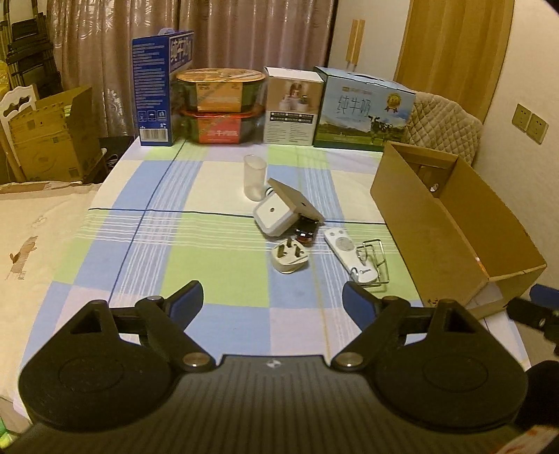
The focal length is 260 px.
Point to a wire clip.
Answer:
[374, 258]

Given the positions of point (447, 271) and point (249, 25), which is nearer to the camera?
point (447, 271)

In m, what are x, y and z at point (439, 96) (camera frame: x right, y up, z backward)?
(0.579, 0.437, -0.697)

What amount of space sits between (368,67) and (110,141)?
160.0 cm

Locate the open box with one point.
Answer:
(451, 224)

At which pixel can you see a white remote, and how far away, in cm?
(349, 255), 39.3 cm

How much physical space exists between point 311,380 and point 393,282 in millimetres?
376

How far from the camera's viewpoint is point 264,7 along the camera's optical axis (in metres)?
1.10

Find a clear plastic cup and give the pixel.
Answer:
[254, 176]

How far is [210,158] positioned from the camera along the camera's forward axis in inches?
22.77

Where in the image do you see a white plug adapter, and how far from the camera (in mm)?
(290, 258), 370 mm

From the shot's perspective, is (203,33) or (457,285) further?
(203,33)

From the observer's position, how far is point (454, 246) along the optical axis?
0.28 meters

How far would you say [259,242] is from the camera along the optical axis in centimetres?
41.2

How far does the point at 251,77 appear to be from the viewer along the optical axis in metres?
0.53

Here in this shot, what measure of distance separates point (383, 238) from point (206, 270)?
0.31m

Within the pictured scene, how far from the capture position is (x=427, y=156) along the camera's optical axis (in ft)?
1.57

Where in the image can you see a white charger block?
(276, 215)

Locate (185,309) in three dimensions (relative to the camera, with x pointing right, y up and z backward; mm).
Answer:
(-43, -43, -117)

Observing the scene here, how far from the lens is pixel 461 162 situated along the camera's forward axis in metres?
0.47

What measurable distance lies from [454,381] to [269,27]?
1617 mm

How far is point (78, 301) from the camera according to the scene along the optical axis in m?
0.28

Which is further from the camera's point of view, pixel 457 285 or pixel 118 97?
pixel 118 97
